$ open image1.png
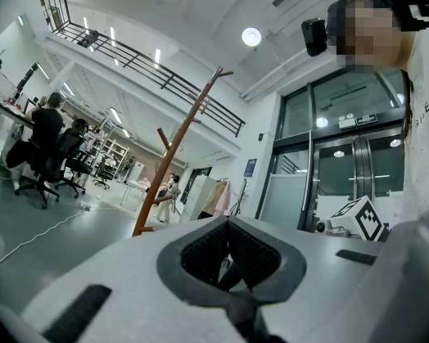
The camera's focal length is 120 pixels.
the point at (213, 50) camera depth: 3.05 meters
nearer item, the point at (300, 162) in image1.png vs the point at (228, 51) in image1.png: the point at (300, 162) in image1.png
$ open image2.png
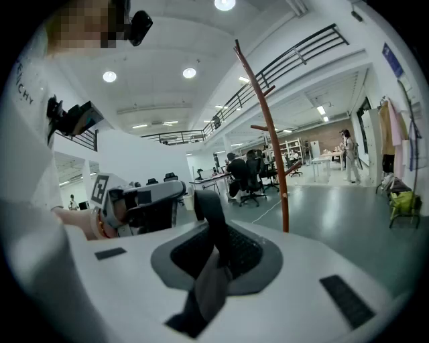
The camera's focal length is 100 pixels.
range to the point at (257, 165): 2.23 meters
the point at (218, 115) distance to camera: 5.38 meters
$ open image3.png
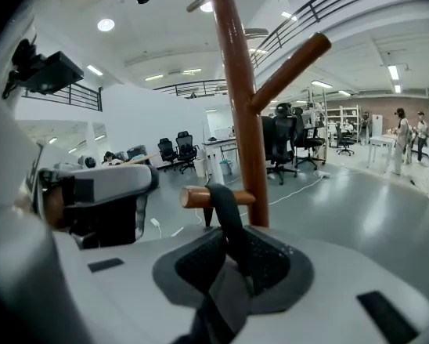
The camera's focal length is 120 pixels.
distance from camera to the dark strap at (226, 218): 0.10 meters
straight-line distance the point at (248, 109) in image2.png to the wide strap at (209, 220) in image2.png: 4.28 meters
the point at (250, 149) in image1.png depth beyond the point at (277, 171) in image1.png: 0.51 meters
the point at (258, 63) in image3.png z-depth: 3.23 meters
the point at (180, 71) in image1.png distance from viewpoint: 3.28 meters
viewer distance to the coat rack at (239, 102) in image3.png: 0.11 meters
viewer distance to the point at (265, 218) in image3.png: 0.14 meters
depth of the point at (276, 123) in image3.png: 1.48 meters
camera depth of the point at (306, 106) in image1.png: 2.63 meters
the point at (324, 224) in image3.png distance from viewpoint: 0.79 meters
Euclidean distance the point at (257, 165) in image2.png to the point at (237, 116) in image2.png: 2.81 meters
